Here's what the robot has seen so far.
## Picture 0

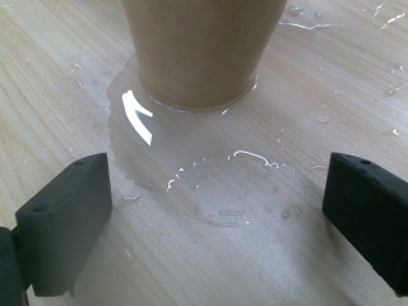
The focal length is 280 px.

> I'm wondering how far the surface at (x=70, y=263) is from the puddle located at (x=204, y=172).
2.3 inches
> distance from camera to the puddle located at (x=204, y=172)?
4.4 inches
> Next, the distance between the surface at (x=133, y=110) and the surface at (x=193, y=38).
2.0 inches
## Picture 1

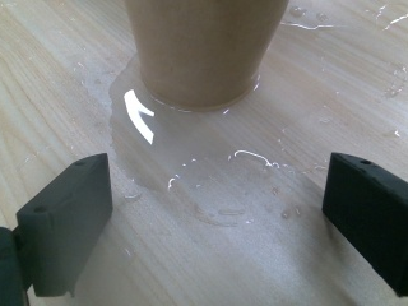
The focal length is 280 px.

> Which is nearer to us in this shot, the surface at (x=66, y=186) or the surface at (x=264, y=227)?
The surface at (x=66, y=186)
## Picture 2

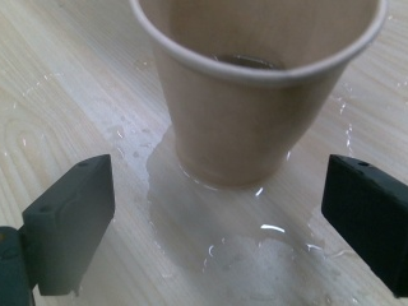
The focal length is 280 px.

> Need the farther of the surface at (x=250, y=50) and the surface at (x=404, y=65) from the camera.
The surface at (x=404, y=65)
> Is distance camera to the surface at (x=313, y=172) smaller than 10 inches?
Yes
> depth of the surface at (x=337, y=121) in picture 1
4.9 inches
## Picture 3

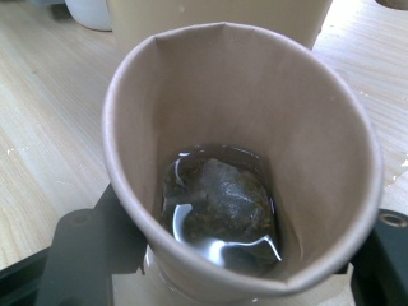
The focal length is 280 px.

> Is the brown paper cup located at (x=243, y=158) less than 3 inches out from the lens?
No
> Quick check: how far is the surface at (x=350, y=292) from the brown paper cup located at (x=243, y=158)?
2.9 inches
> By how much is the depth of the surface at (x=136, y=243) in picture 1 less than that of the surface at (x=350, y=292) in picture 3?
0.8 inches
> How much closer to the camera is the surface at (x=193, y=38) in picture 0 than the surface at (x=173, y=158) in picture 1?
1.1 inches
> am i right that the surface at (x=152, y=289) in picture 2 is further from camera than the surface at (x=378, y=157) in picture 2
No
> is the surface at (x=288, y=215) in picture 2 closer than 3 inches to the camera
No
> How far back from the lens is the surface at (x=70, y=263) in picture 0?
2.5 inches
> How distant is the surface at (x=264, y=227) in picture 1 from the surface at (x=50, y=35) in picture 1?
5.8 inches
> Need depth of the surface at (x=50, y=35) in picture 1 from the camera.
5.8 inches
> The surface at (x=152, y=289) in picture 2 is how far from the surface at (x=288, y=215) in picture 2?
2.6 inches
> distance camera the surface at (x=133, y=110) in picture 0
4.9 inches
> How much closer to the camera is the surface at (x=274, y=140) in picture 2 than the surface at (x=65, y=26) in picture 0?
2.2 inches
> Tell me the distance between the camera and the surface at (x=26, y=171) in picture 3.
6.1 inches
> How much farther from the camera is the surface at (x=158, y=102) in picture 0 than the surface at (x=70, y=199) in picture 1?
2.5 inches
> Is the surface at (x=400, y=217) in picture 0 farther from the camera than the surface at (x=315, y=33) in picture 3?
No
